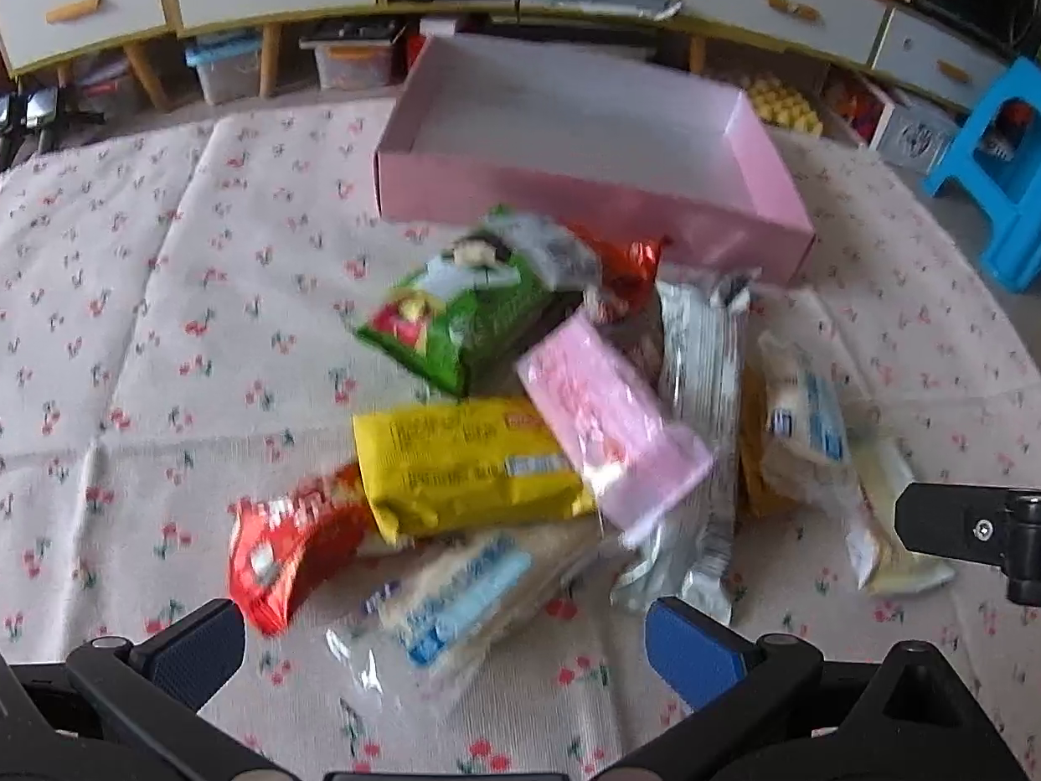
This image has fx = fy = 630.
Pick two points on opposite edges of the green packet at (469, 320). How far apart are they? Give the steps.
Actual size: about 5.1 cm
Opposite edges: (415, 272), (505, 352)
Size in the image = sqrt((505 - 415)^2 + (352 - 272)^2) = 120 px
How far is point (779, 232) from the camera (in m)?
0.296
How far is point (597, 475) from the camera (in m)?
0.206
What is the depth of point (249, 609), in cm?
20.4
